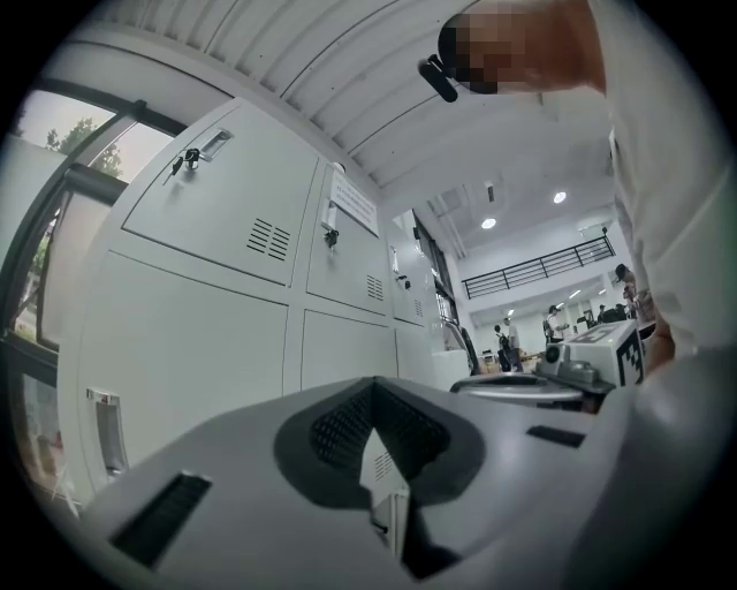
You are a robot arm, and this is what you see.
what is distance of point (468, 271) to the camera
Answer in centimeters. Round it. -> around 587cm
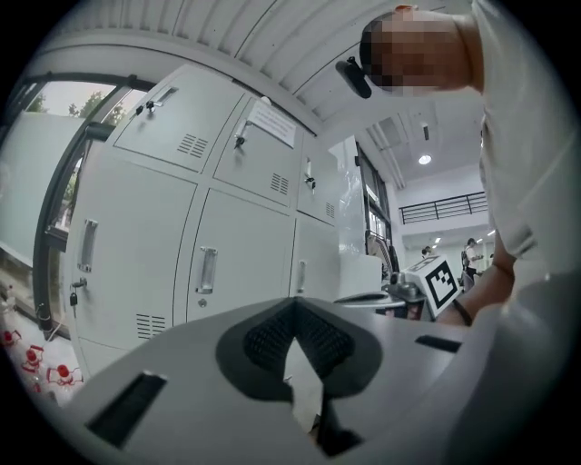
what is distance of point (397, 159) to the camera
Answer in centimeters. Round it. -> around 391cm
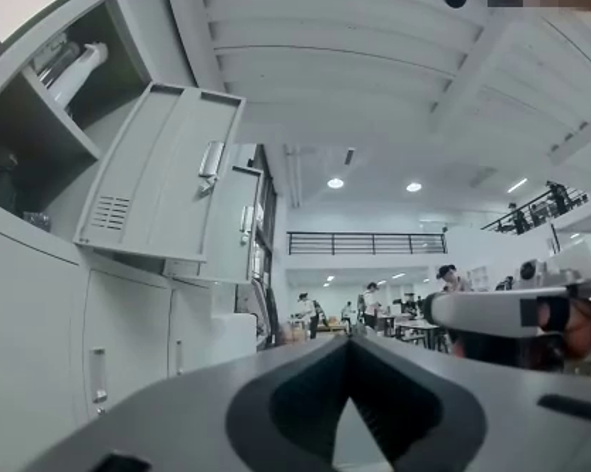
what is distance of point (153, 240) to the camera
Answer in centimeters. Round it. -> around 37cm
